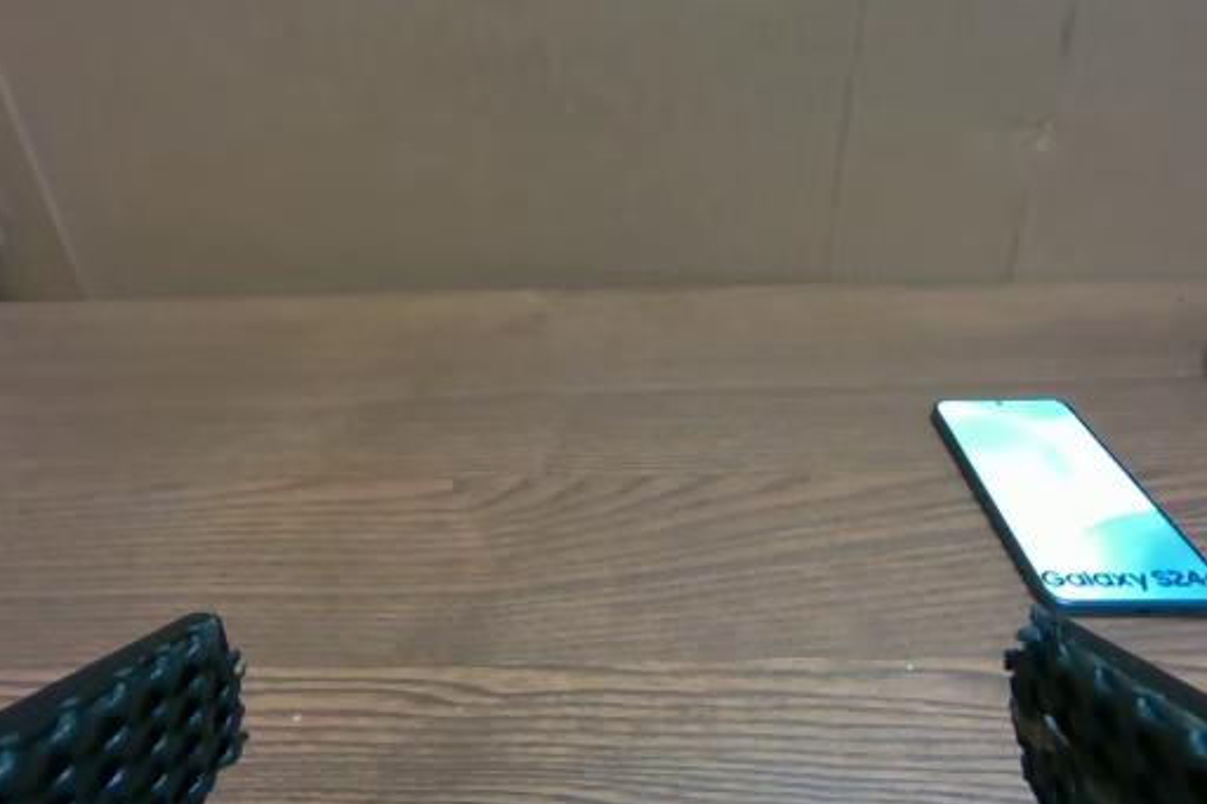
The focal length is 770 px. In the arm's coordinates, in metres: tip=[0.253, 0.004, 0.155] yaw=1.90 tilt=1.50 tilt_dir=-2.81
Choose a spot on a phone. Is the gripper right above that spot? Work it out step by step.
Phone: pixel (1078, 503)
Where the gripper would land: below the image
Gap right in the image ≈ 0.222 m
Gap up in the image ≈ 0.219 m
Image right, in the arm's axes = (cos(yaw), sin(yaw)) = (cos(1.90), sin(1.90)) = (-0.323, 0.946)
Image up, in the arm's axes = (-sin(yaw), cos(yaw)) = (-0.946, -0.323)
Move = gap right × image right + gap up × image up = 0.222 × (-0.323, 0.946) + 0.219 × (-0.946, -0.323) = (-0.279, 0.139) m
New position = tip + move = (0.253, 0.004) + (-0.279, 0.139) = (-0.026, 0.143) m
Distance to move = √((-0.279)² + 0.139²) = 0.312 m
Lined up (within 0.02 m)? 0.312 ≥ 0.02, so no
